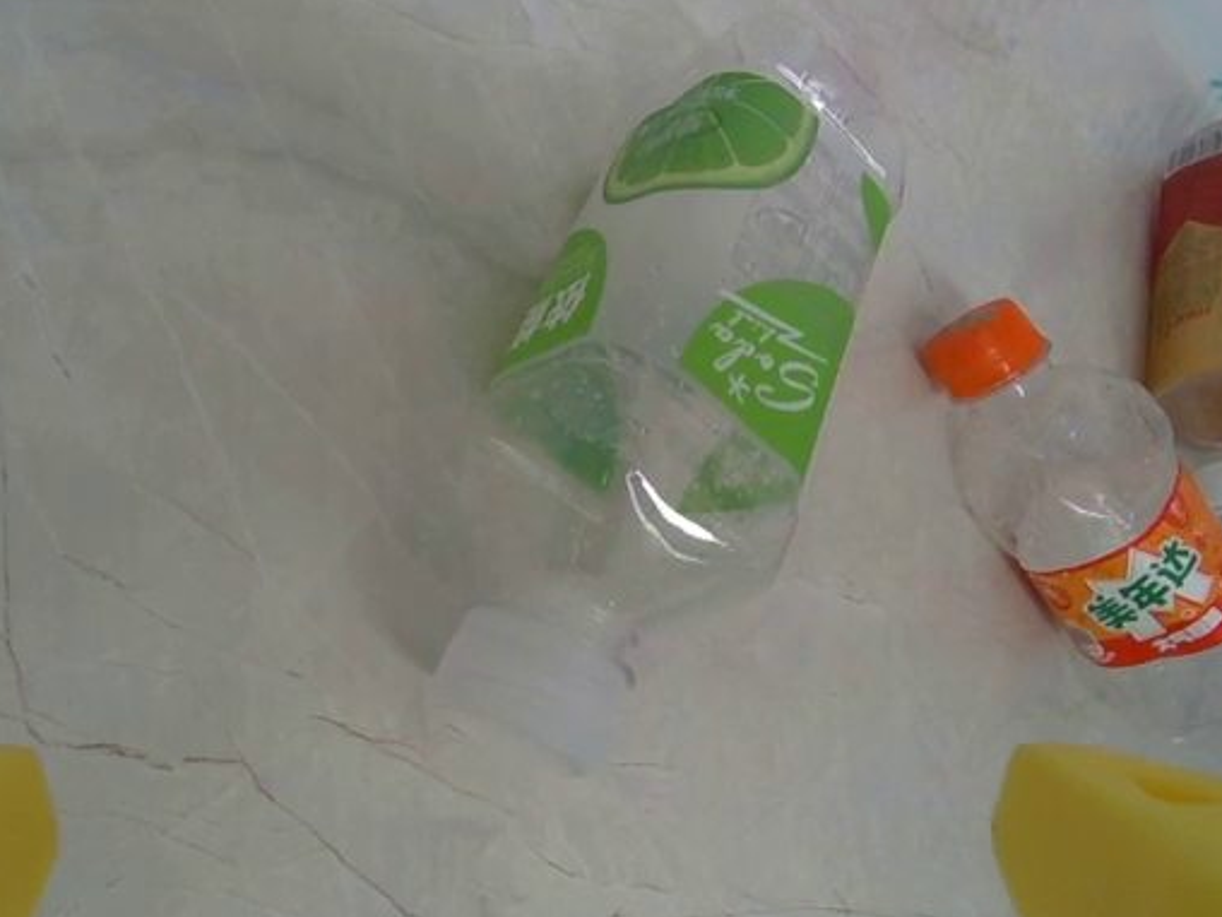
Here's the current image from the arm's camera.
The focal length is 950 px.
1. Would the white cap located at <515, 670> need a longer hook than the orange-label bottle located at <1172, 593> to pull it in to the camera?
no
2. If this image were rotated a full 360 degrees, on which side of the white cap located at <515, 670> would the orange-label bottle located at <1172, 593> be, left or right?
right
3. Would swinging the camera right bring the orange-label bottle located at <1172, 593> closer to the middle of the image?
yes
